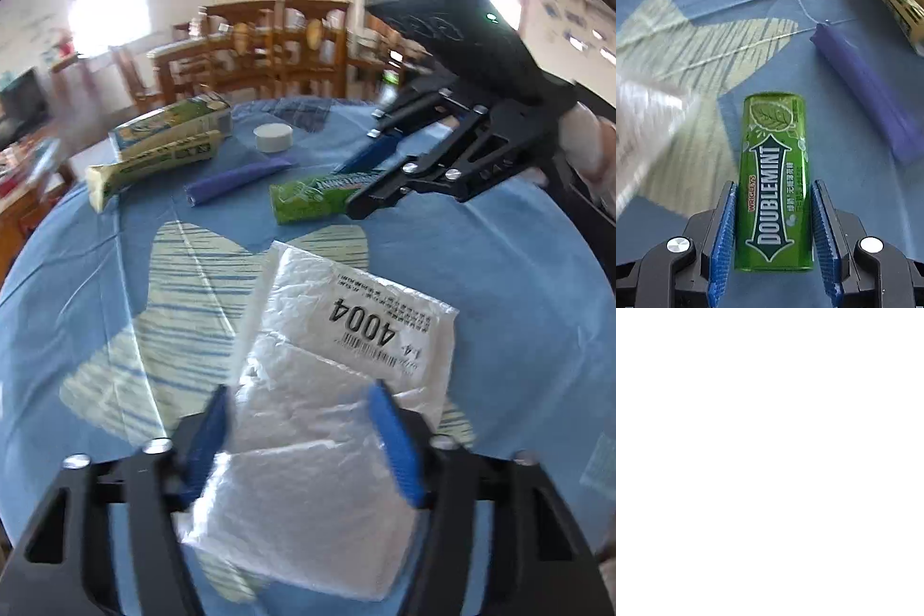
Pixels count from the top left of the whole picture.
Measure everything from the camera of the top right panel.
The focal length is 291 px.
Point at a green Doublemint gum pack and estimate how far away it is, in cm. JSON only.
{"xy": [774, 179], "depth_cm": 11.0}
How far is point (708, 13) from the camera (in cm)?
20.0
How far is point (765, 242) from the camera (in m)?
0.098
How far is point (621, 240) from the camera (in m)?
0.119
